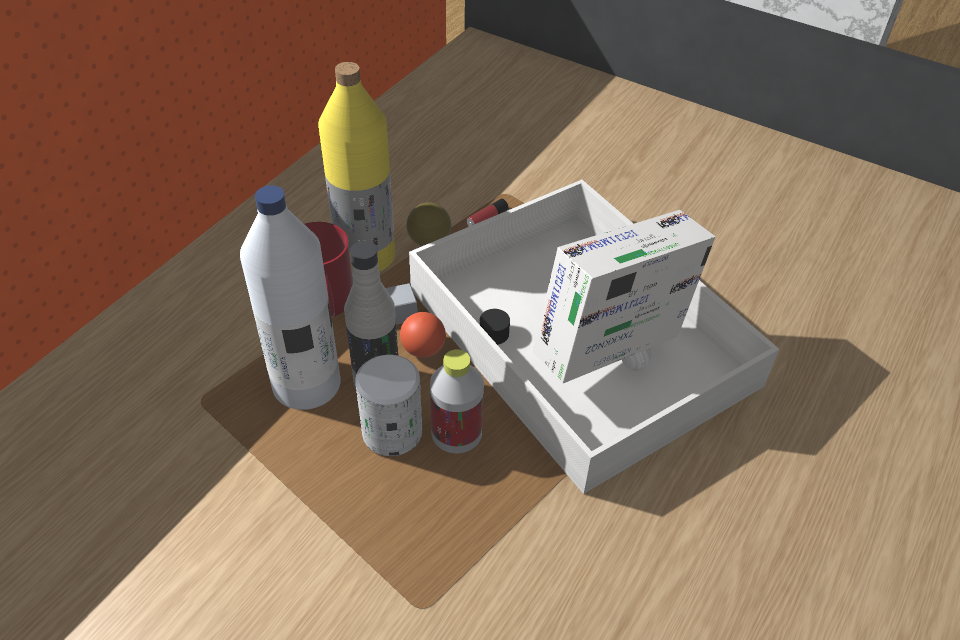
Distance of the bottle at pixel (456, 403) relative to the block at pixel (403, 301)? 239mm
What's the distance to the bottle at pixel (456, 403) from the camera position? 1006mm
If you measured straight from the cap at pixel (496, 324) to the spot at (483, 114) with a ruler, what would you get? 538mm
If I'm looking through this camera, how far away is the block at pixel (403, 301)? 1198mm
